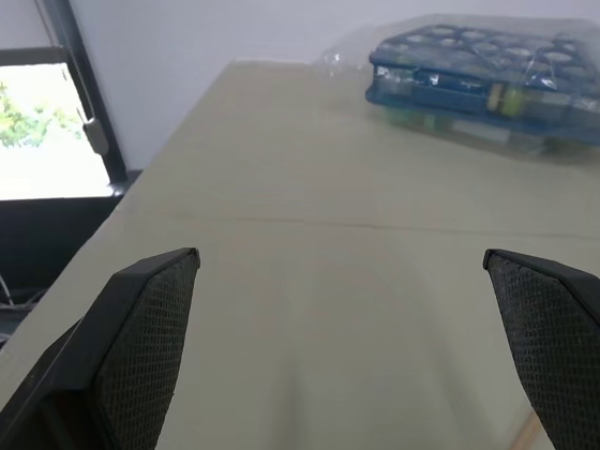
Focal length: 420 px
### Could you check which is nearer to the camera, the surface at (51, 25) or the surface at (489, 95)?
A) the surface at (51, 25)
B) the surface at (489, 95)
B)

### Depth estimate for the surface at (73, 264), please.
A) 60.6cm
B) 29.5cm
C) 14.3cm
D) 7.0cm
B)

### Tell me how far into the scene the surface at (170, 145) sits, measured from the camera.
A) 21.7cm
B) 92.5cm
C) 44.8cm
D) 191.2cm
C)

